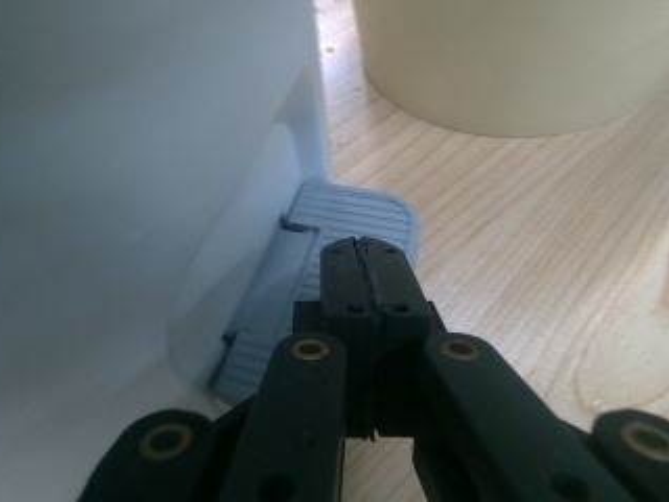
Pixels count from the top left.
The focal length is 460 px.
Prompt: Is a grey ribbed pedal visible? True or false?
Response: True.

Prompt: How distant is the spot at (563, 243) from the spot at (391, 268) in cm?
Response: 8.8 cm.

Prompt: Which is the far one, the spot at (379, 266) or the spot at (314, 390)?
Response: The spot at (379, 266).

